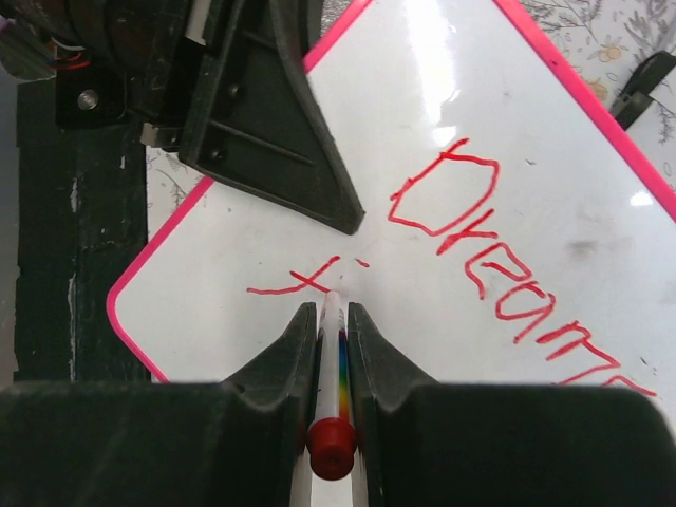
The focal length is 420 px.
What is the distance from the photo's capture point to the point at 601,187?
0.540 ft

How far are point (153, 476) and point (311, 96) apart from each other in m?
0.169

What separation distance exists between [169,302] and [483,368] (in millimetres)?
176

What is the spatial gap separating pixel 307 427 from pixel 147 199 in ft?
1.080

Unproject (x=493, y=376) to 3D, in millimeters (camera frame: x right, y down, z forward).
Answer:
(74, 56, 196)

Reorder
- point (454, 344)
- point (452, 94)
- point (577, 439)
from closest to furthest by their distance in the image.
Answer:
point (577, 439), point (452, 94), point (454, 344)

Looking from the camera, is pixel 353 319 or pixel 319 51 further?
pixel 319 51

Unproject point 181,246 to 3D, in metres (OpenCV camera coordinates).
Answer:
(-0.087, -0.006, 0.228)

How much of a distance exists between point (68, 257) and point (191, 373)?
196mm

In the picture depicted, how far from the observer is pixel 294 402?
2.65 inches

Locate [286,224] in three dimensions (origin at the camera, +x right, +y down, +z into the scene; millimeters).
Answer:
(-26, -17, 207)

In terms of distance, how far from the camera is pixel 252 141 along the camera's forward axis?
18.1cm

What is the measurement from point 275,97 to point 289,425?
15.0 centimetres

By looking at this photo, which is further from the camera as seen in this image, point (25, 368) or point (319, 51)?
point (25, 368)

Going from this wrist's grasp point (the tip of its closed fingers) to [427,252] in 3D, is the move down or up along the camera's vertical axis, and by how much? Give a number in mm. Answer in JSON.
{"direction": "up", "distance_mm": 22}

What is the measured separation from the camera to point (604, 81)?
33.6cm

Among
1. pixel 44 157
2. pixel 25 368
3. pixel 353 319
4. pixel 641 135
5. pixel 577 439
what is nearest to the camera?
pixel 577 439

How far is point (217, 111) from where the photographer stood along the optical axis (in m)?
0.175

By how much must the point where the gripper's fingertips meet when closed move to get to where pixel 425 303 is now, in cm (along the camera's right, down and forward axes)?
(4.2, 0.2, 4.7)

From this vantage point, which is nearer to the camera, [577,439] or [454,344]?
[577,439]

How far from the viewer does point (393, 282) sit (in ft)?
0.651

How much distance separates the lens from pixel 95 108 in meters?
0.375

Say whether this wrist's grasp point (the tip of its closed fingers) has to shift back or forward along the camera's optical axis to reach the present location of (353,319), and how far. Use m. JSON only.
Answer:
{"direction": "back", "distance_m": 0.021}

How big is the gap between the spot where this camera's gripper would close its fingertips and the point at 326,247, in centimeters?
6.0

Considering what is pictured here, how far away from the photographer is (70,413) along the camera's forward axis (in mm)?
33

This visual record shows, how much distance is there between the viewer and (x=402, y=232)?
191 millimetres

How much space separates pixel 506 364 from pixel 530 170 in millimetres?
89
